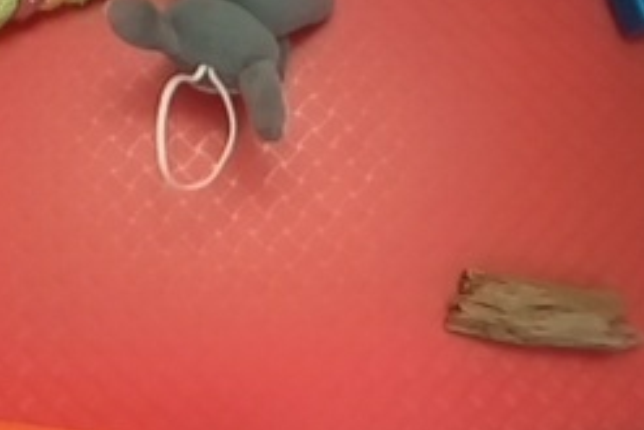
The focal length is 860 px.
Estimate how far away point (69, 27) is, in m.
0.300
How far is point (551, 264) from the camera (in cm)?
29.6
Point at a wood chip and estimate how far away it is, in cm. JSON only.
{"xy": [501, 311], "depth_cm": 28.3}
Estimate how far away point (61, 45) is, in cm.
29.9
